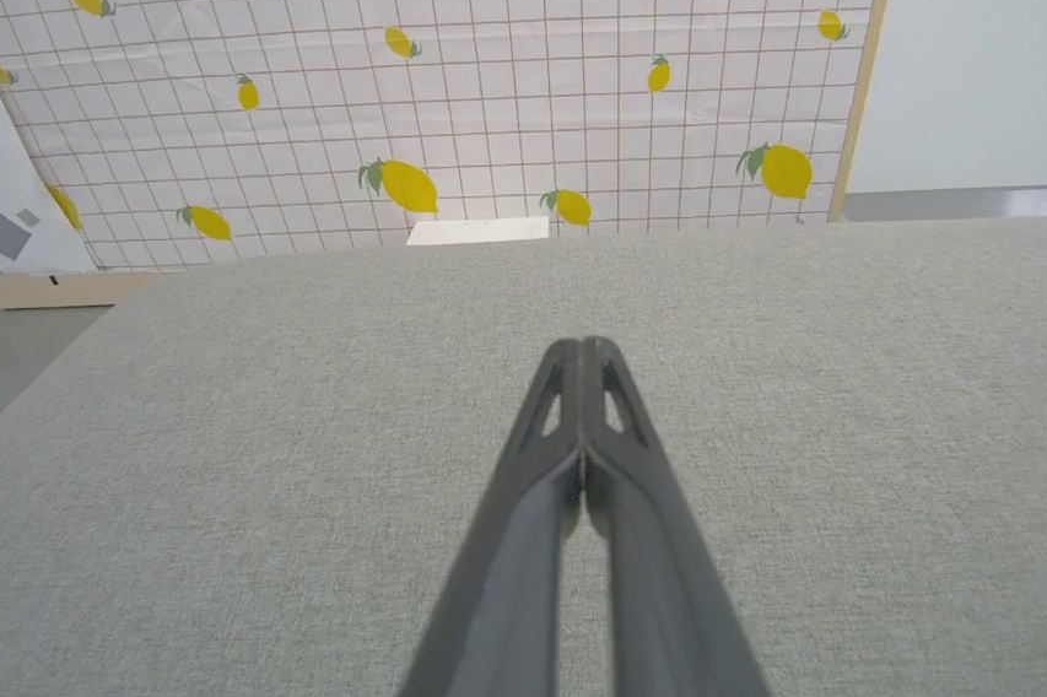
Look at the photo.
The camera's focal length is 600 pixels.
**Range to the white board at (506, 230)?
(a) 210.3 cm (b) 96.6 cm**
(b)

